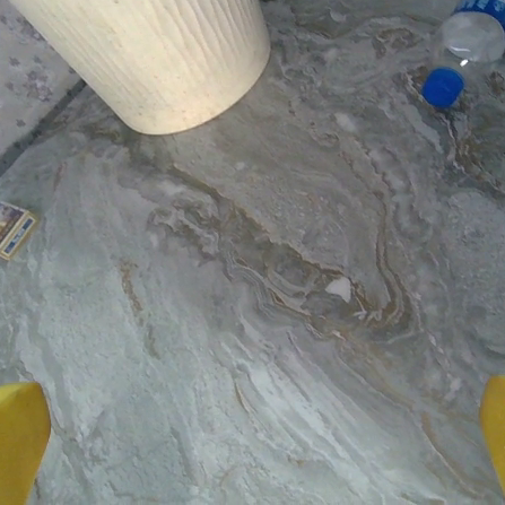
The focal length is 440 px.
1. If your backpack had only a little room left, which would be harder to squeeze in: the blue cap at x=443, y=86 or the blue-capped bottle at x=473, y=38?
the blue-capped bottle
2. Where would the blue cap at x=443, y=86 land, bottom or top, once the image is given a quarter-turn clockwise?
bottom
